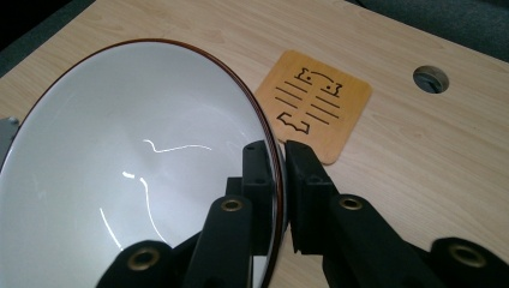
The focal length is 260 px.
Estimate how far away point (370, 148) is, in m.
0.336
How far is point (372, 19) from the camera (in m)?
0.424
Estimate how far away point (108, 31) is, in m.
0.431
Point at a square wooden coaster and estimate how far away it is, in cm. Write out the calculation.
Location: (315, 101)
Endpoints: (262, 80), (353, 127)
Size in pixels = sqrt((353 - 262)^2 + (127 - 80)^2) = 102 px
Physical size ≈ 14.2 cm
Distance = focal length * physical size / size in pixels = 260 * 14.2 / 102 = 36.2 cm
